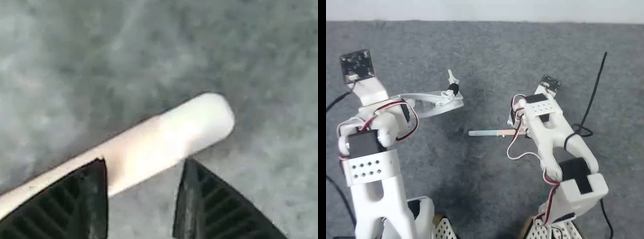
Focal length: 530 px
Prompt: How far back from the lens is the spot at (5, 8)?
Response: approx. 4.8 inches

Prompt: What's the spatial distance between the spot at (44, 21) and the spot at (201, 177)?
Response: approx. 2.1 inches

Prompt: Estimate the distance between the camera and the spot at (44, 21).
Response: approx. 4.9 inches

Prompt: What's the depth of the spot at (34, 81) in this frame?
Response: approx. 5.1 inches

Prompt: Any idea how far the spot at (101, 83) is from the spot at (144, 45)?
Response: approx. 0.6 inches

Prompt: In the actual world, the spot at (34, 81) is how far from the spot at (225, 42)?
Response: approx. 1.9 inches

Prompt: Where along the depth axis is the spot at (101, 83), counting from the camera?
Response: approx. 5.0 inches

Prompt: In this picture, how far from the camera is the spot at (144, 45)?
Response: approx. 4.9 inches

